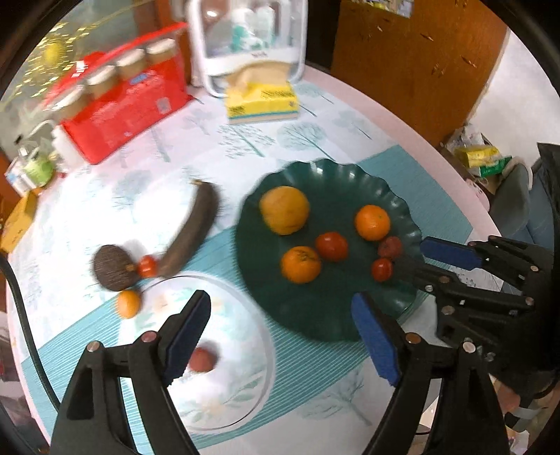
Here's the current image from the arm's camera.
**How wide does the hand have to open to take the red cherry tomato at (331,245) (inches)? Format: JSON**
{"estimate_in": 1.4}

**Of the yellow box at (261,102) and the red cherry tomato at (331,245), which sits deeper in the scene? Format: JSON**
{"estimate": "yellow box"}

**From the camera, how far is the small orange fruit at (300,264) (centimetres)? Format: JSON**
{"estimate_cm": 21.4}

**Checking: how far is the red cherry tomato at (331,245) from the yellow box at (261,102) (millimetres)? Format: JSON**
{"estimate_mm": 286}

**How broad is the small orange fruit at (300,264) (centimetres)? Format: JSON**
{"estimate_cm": 4.2}

